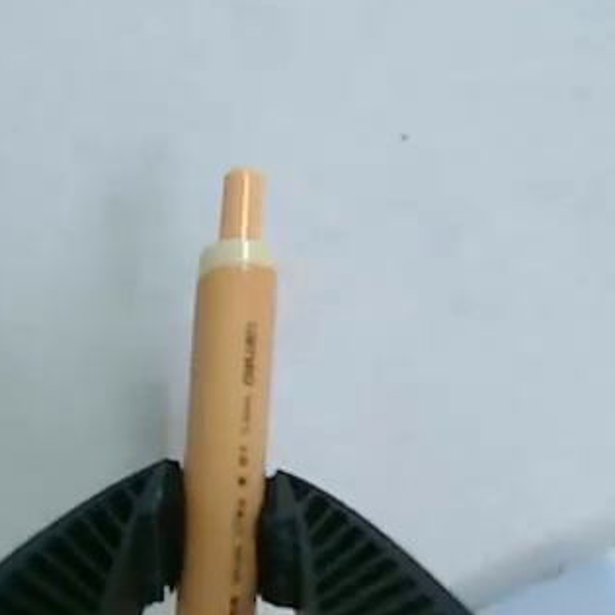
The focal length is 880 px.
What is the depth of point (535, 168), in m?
0.15
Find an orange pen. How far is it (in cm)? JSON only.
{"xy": [235, 371], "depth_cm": 12.7}
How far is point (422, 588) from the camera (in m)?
0.10
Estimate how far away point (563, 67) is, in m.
0.15
